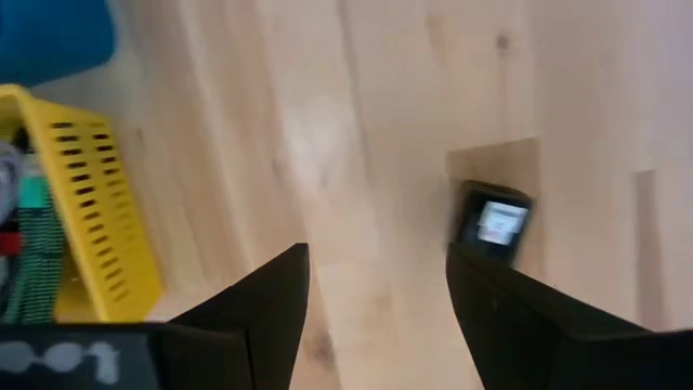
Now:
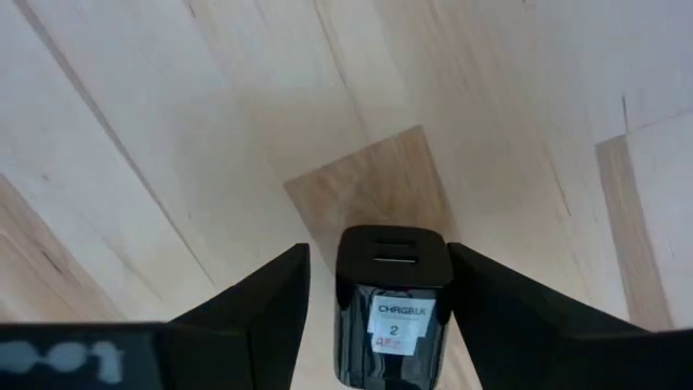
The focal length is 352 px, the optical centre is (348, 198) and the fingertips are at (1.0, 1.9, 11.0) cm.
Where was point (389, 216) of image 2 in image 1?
[505, 183]
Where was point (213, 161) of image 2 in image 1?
[410, 130]
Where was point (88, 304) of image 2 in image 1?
[281, 201]
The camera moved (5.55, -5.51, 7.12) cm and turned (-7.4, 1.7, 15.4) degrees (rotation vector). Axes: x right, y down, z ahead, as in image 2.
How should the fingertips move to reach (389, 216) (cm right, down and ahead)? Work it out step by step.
In image 1: (505, 183)
Lens distortion: small
With the camera's turn undone = (505, 183) rotated by (7.4, -1.7, -15.4) degrees = (480, 98)
Shift in y = 98 - 216 = -118 px
Pixels from centre = 98 - 198 = -100 px
Depth = (focal length * move down - pixels from centre * move ahead) / shift = (352 * (-5.51) - (-100) * 7.12) / (-118) = (-1939.52 - (-712)) / (-118) = -1227.52 / (-118) = 10.4 cm
Right of the camera = (x - centre x) * depth / focal length = (389 - 348) * 10.4 / 352 = 1.2 cm
Down from the camera = (y - centre y) * depth / focal length = (216 - 198) * 10.4 / 352 = 0.5 cm
Offset = (right, down, depth) - fingertips = (1.2, 0.5, 10.4) - (1.0, 1.9, 11.0) = (0.2, -1.4, -0.6) cm
Between the fingers? maybe
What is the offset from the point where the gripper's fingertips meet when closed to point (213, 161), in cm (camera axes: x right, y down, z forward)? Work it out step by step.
In image 1: (410, 130)
Lens distortion: small
With the camera's turn undone = (410, 130) rotated by (7.4, -1.7, -15.4) degrees = (374, 69)
Shift in x = 374 - 213 = 161 px
Pixels from centre = 374 - 348 = 26 px
Depth = (focal length * move right - pixels from centre * move ahead) / shift = (352 * 5.55 - 26 * 7.12) / 161 = (1953.6 - 185.12) / 161 = 1768.48 / 161 = 11.0 cm
Right of the camera = (x - centre x) * depth / focal length = (213 - 348) * 11.0 / 352 = -4.2 cm
Down from the camera = (y - centre y) * depth / focal length = (161 - 198) * 11.0 / 352 = -1.2 cm
Offset = (right, down, depth) - fingertips = (-4.2, -1.2, 11.0) - (1.0, 1.9, 11.0) = (-5.2, -3.1, 0.0) cm
Between the fingers? no
